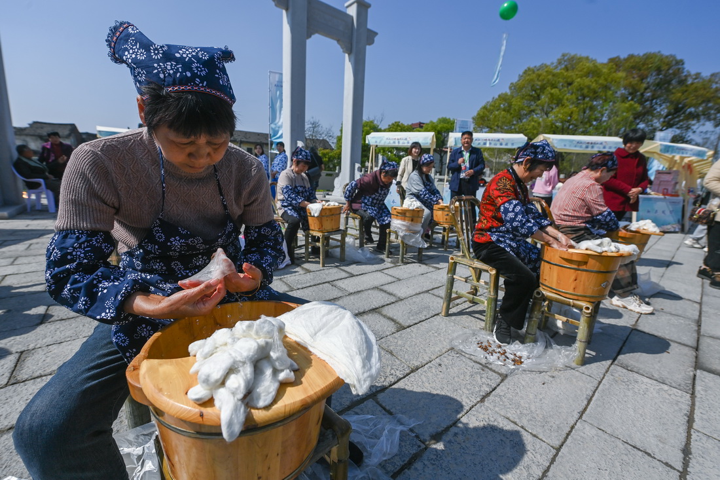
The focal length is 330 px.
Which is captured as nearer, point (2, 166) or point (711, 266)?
point (711, 266)

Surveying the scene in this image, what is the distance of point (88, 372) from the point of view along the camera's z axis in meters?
1.16

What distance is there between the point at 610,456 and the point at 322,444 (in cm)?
174

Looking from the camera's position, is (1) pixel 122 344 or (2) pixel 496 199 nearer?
(1) pixel 122 344

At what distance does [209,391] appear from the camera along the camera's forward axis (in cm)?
79

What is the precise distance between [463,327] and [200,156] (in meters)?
2.93

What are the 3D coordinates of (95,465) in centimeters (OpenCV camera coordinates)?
(-91, 77, 113)

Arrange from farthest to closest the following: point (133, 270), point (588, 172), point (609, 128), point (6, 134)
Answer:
point (609, 128) > point (6, 134) > point (588, 172) > point (133, 270)

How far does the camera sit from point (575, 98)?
2156 centimetres

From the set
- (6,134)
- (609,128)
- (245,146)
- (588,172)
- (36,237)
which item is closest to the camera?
(588,172)

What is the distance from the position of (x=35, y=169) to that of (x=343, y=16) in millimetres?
10895

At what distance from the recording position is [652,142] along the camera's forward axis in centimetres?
1084

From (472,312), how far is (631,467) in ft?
6.40

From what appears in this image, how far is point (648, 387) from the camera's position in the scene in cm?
247

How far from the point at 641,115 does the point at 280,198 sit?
105ft

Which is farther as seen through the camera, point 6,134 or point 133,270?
point 6,134

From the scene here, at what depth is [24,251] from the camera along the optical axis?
5.26 metres

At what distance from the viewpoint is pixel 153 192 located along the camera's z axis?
1.31 meters

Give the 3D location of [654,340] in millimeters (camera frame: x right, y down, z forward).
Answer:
(2900, 991, 3246)

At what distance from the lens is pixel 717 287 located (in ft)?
16.4

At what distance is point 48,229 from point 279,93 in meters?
7.74

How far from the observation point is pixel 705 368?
2814 millimetres

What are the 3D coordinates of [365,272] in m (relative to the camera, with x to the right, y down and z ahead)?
(0.08, 0.49, 5.02)
